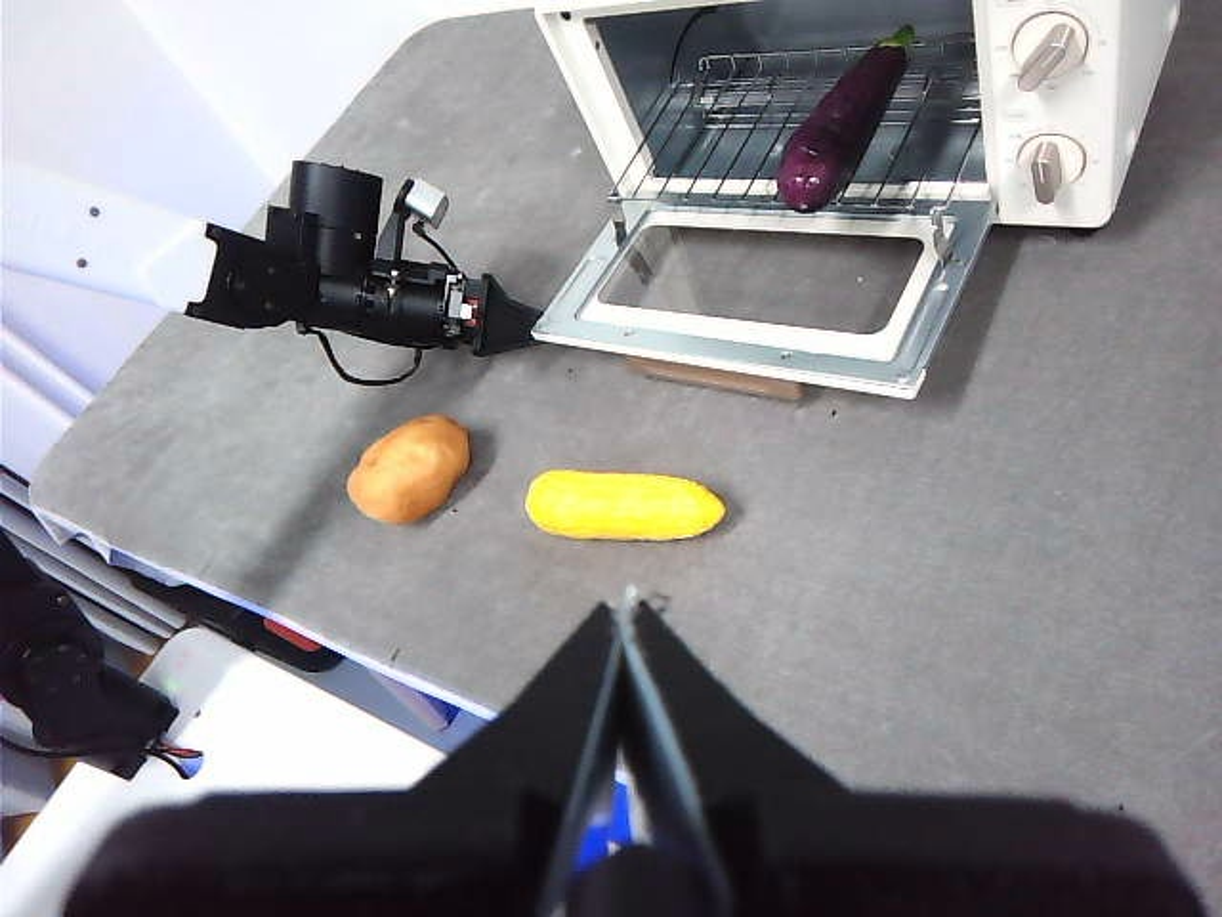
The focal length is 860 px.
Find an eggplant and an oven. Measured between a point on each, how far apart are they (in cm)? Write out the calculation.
Eggplant: at (825, 148), depth ≈ 51.9 cm
Oven: at (1016, 113), depth ≈ 48.6 cm
Difference across the image ≈ 10.0 cm
Depth difference = 51.9 − 48.6 = 3.3 cm
Straight-line distance = √(difference across the image² + depth difference²) = √(10.0² + 3.3²) = 10.5 cm
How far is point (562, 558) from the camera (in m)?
0.568
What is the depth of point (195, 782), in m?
0.571
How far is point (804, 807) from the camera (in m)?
0.057
